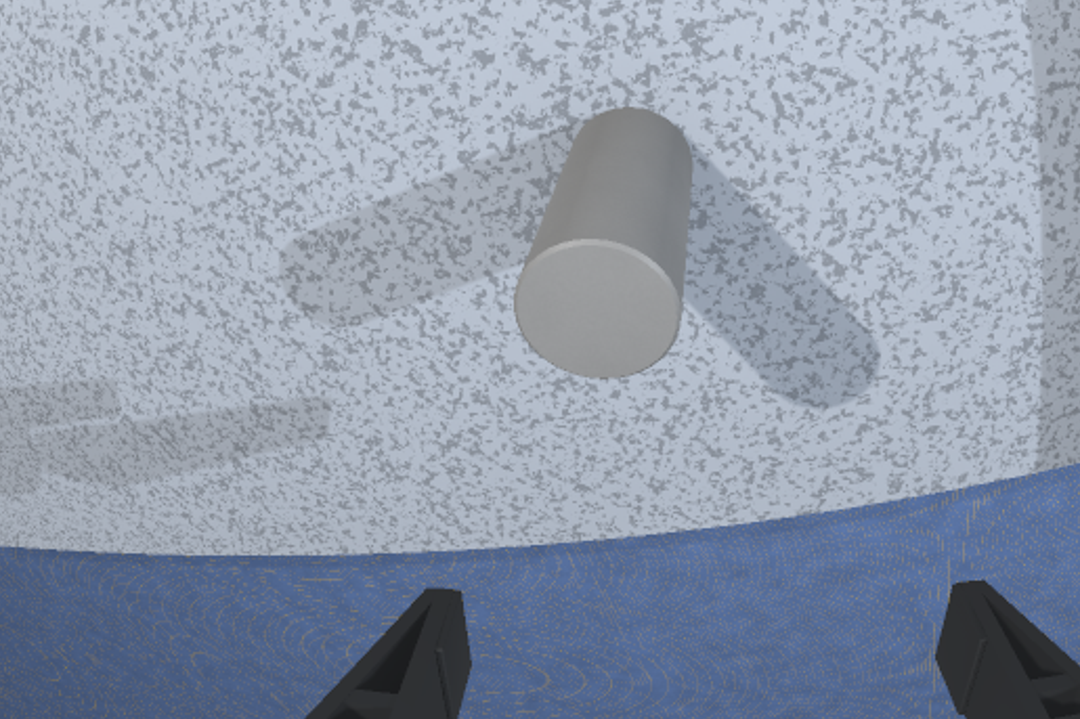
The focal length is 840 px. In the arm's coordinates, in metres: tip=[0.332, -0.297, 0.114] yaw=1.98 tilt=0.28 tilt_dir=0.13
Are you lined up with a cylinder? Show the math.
Cylinder: at (611, 250)
Spot straight below the gripper: (720, 221)
Error right in the picture ≈ -0.021 m
Error up in the picture ≈ 0.033 m, after correcting for the viewing angle (in raw pixels, the point is below the landing spot)
Picture right, in the arm's axes = (cos(yaw), sin(yaw)) = (cos(1.98), sin(1.98)) = (-0.398, 0.917)
Picture up, in the arm's axes = (-sin(yaw), cos(yaw)) = (-0.917, -0.398)
Move = error right × picture right + error up × picture up = -0.021 × (-0.398, 0.917) + 0.033 × (-0.917, -0.398) = (-0.022, -0.032) m
Goal = tip + move = (0.332, -0.297) + (-0.022, -0.032) = (0.310, -0.329) m
Length of the move = √((-0.022)² + (-0.032)²) = 0.039 m
Lined up (within 0.02 m)? 0.039 ≥ 0.02, so no
